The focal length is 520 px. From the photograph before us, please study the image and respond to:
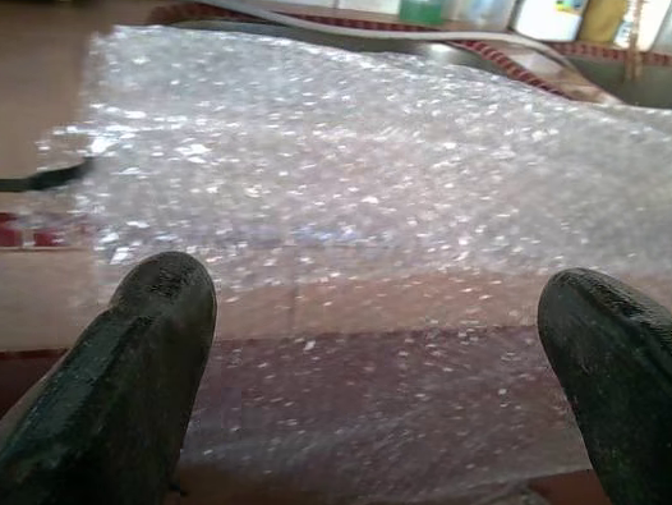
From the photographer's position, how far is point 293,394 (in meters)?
0.307

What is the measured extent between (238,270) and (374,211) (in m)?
0.069

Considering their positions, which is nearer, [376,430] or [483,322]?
[483,322]

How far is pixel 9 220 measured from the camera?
8.96 inches

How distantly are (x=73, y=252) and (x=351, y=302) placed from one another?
125 millimetres

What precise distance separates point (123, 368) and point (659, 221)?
1.009 feet

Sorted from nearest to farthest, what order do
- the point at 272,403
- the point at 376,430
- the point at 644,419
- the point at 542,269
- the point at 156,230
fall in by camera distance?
the point at 644,419 < the point at 156,230 < the point at 542,269 < the point at 272,403 < the point at 376,430

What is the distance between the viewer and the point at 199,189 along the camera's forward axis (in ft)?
0.736

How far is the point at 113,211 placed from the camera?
22.0 centimetres

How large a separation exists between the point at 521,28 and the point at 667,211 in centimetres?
58.0

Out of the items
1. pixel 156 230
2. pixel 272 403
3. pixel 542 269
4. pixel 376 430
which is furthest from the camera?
pixel 376 430

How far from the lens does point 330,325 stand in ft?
0.839

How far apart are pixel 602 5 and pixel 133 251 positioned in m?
0.860

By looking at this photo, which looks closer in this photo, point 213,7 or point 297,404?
point 297,404

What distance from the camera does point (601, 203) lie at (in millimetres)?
281

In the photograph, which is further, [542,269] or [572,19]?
[572,19]

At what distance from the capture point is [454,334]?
279 millimetres

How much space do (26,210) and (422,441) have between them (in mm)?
293

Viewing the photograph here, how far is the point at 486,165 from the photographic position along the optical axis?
0.271 m

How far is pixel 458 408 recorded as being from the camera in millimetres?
345

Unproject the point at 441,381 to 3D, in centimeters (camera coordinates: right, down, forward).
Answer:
(6.7, 8.2, 31.9)

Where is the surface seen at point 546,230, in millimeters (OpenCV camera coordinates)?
(108, -11, 258)

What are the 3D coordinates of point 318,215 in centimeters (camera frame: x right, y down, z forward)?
(-0.8, -1.7, 23.2)
